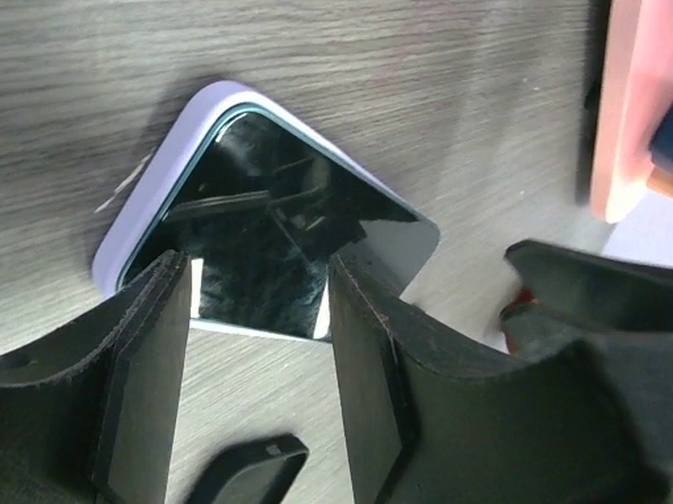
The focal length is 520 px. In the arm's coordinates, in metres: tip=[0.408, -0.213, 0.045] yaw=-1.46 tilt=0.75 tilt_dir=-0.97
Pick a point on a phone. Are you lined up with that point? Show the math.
Phone: pixel (246, 190)
Going straight down, the gripper lands at: (227, 239)
Gap right in the image ≈ 0.007 m
Gap up in the image ≈ 0.015 m
Image right, in the arm's axes = (cos(yaw), sin(yaw)) = (cos(-1.46), sin(-1.46)) = (0.111, -0.994)
Image up, in the arm's axes = (-sin(yaw), cos(yaw)) = (0.994, 0.111)
Move = gap right × image right + gap up × image up = 0.007 × (0.111, -0.994) + 0.015 × (0.994, 0.111) = (0.016, -0.005) m
Goal = tip + move = (0.408, -0.213) + (0.016, -0.005) = (0.424, -0.218) m
Distance to move = √(0.016² + (-0.005)²) = 0.017 m
Lined up (within 0.02 m)? 0.017 < 0.02, so yes
